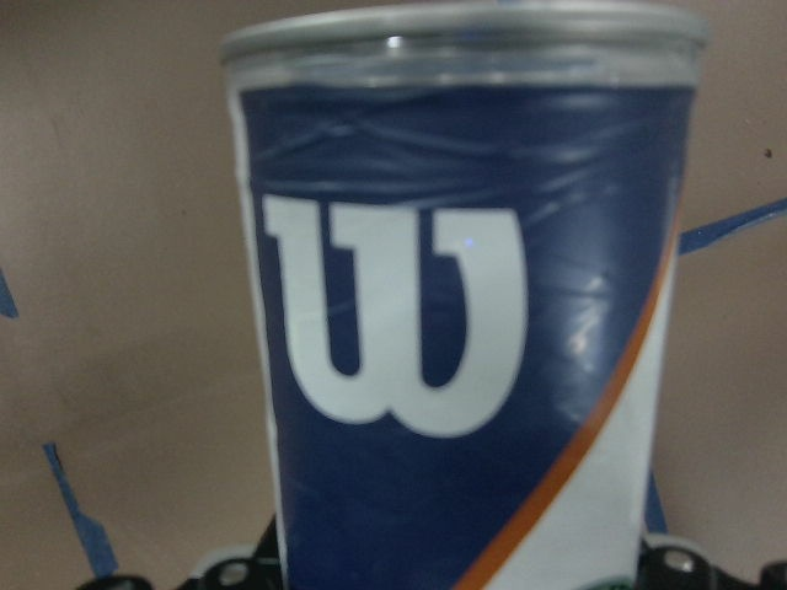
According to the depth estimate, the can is 0.110 m from the camera.
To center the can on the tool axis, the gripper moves 0.001 m to the right and 0.087 m up.
